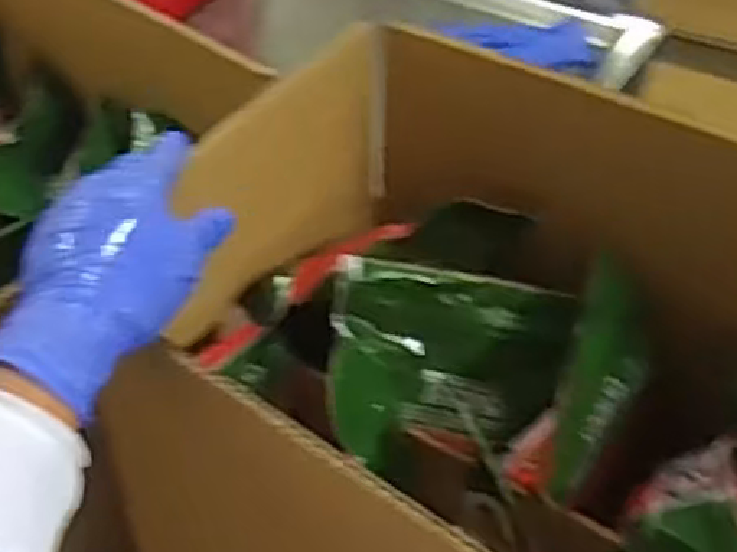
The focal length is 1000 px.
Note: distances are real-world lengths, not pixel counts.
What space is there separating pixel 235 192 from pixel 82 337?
0.22 metres

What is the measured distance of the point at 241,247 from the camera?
24.07 inches

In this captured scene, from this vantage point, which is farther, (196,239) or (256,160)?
(256,160)

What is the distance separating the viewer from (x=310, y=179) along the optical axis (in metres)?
0.64

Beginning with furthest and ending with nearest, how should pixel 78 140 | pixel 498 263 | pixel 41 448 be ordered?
pixel 78 140 → pixel 498 263 → pixel 41 448

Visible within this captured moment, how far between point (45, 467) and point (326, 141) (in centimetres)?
32.5

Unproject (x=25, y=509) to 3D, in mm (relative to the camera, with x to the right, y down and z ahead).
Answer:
(-128, 88, 361)

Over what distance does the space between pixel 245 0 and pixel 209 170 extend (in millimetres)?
890

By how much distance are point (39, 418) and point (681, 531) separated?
0.30 metres

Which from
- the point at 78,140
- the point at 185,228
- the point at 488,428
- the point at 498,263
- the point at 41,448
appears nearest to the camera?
the point at 41,448

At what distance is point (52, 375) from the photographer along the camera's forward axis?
14.73 inches

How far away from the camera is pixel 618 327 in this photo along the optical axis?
58.0 centimetres

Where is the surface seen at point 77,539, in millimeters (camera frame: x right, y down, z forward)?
(-221, 202, 737)

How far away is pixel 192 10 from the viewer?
1370mm

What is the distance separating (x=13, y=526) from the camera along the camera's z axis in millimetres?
356

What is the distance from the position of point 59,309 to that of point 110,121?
14.97 inches

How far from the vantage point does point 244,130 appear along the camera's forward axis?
0.58 metres

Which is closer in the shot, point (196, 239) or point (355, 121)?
point (196, 239)

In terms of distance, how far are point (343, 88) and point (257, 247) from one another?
0.363 feet

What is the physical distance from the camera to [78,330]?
15.31 inches

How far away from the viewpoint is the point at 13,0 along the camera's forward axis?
76.9 cm

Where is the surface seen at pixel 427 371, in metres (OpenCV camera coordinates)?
(0.032, 0.055, 0.595)

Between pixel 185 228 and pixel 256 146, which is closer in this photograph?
pixel 185 228
